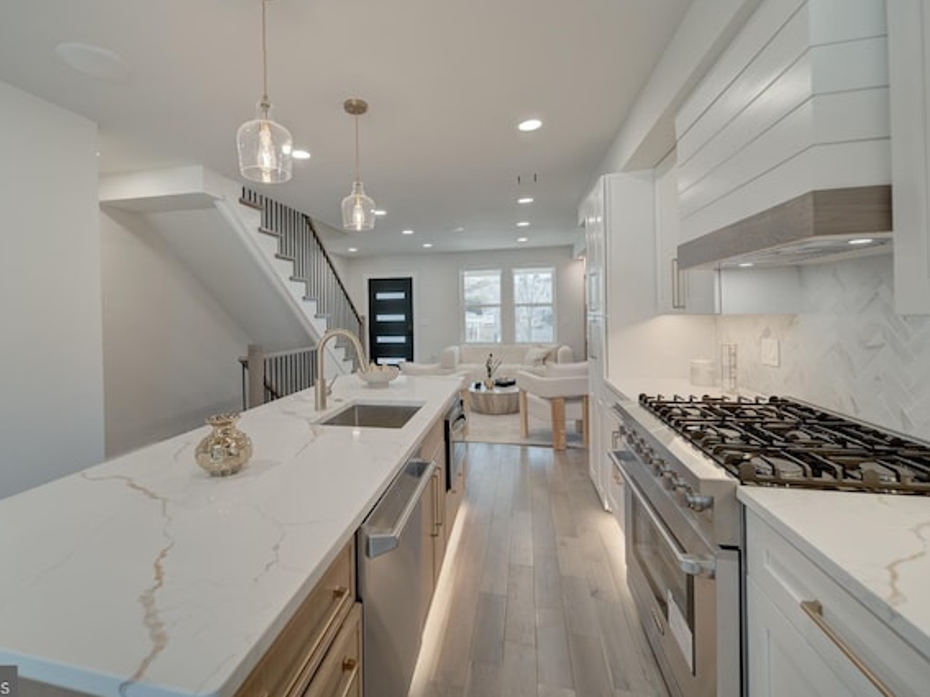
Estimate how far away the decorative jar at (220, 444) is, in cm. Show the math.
Endpoints: (224, 413), (224, 476)
Physical size ≈ 17.6 cm
Size in pixels = 476 - 413 = 63 px
Focal length ≈ 420 px
Distance = focal length * physical size / size in pixels = 420 * 17.6 / 63 = 117.3 cm
